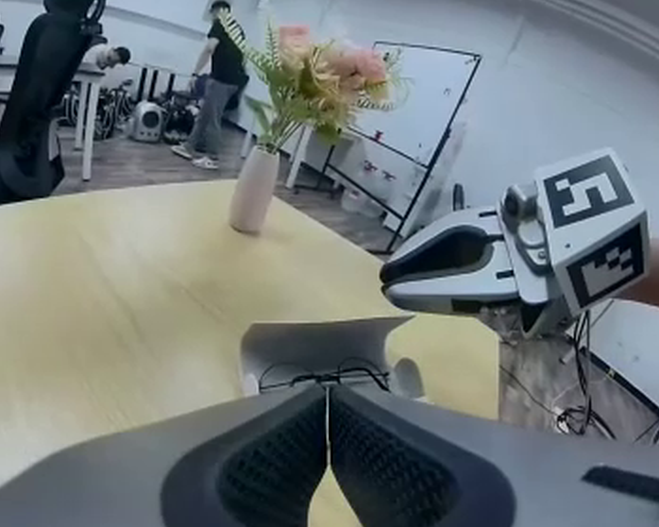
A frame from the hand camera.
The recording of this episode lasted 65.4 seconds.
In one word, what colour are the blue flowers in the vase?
Pink
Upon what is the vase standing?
On the table
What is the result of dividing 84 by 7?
It is 12
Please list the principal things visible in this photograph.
The photograph shows a table, a vase of flowers, two grippers, a whiteboard on a stand, cables and people in the background.
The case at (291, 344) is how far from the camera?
0.25m
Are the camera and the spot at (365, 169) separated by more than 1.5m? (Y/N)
Y
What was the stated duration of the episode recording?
65.4 seconds
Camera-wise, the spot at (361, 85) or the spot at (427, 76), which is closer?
the spot at (361, 85)
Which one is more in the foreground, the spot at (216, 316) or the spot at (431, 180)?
the spot at (216, 316)
